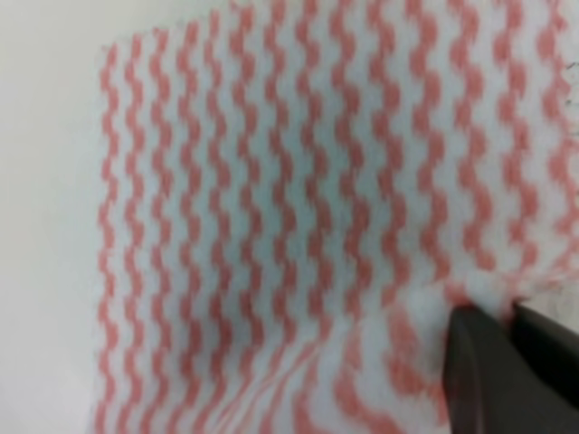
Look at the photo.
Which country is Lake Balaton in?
Hungary

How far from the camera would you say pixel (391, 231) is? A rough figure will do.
Depth: 17 cm.

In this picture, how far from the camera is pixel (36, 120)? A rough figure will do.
The depth is 26 cm.

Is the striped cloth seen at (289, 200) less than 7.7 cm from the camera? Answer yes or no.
no

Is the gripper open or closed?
It looks closed or nearly closed

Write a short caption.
A blurry close-up of a wavy-patterned fabric being handled by a gripper.

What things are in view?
A patterned red and white cloth on a pale surface, with part of a dark gripper at the lower right.

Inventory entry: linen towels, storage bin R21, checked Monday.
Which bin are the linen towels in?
The linen towels are in storage bin R21.

